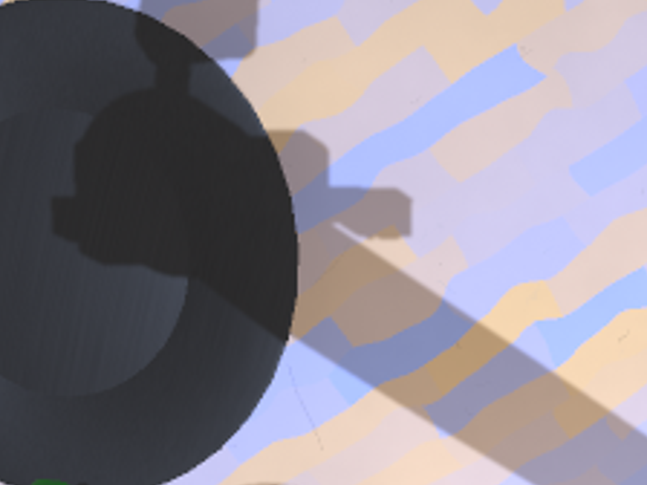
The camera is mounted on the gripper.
How much is the distance from the plate near (70, 246) to the spot at (15, 223)? (Unit: millimeters)
about 33 mm
Estimate the camera's range to the spot at (235, 177). (Unit: millimeters)
about 323 mm
If I'm looking through this camera, how far away is the plate near (70, 246)? (Unit: millimeters)
about 341 mm
